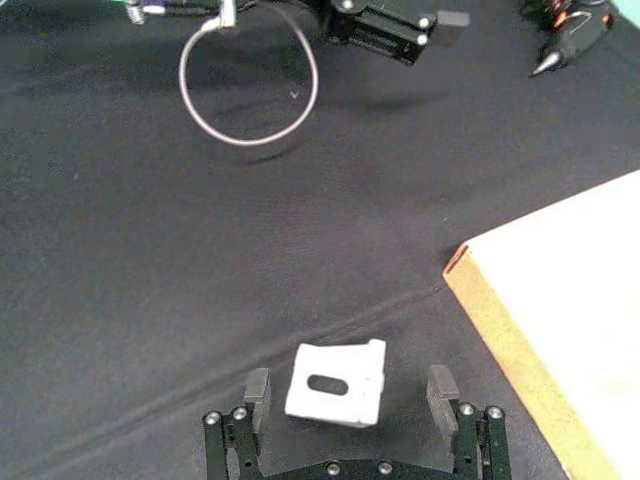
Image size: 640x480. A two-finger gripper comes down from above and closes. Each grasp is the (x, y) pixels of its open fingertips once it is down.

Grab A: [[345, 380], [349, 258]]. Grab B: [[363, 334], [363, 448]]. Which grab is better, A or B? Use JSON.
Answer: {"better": "B", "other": "finger_hits_object"}

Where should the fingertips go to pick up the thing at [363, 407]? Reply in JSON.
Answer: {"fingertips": [[320, 453], [347, 323]]}

